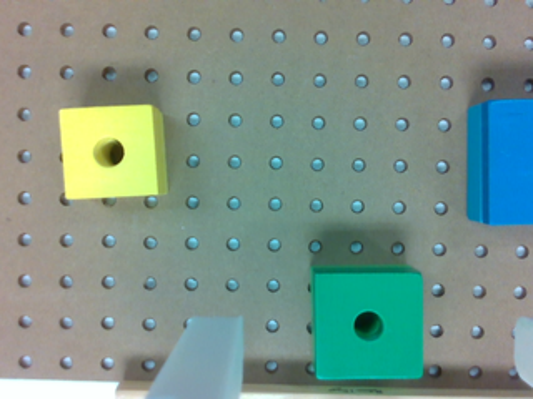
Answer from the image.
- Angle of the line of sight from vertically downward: 3°
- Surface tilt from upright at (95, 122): 89°
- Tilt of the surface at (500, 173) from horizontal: 3°
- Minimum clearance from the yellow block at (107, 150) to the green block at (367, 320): 0.092 m
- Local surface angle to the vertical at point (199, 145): 90°
